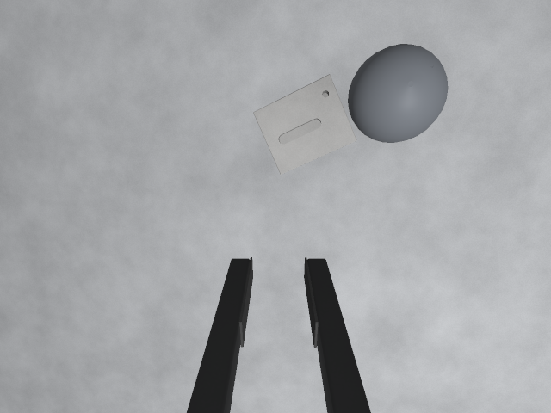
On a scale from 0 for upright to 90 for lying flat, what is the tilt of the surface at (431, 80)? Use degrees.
About 66°
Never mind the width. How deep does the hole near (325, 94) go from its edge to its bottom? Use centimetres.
About 0.7 centimeters
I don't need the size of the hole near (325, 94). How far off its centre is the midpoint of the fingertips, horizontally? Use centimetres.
About 9.8 centimeters
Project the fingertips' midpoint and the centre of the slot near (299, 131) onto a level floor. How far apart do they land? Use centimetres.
About 7.0 centimeters
